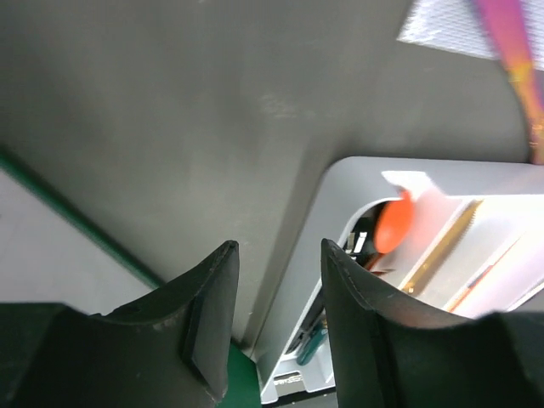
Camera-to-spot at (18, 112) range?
Roughly 12.3 centimetres from the viewpoint.
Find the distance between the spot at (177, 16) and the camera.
It's 11.7 centimetres away.
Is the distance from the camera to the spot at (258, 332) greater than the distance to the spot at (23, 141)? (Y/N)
Y
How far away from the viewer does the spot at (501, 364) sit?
About 3.3 centimetres from the camera.
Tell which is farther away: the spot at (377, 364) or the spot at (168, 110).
The more distant is the spot at (168, 110).
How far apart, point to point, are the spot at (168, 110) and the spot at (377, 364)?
They're about 12.2 centimetres apart.
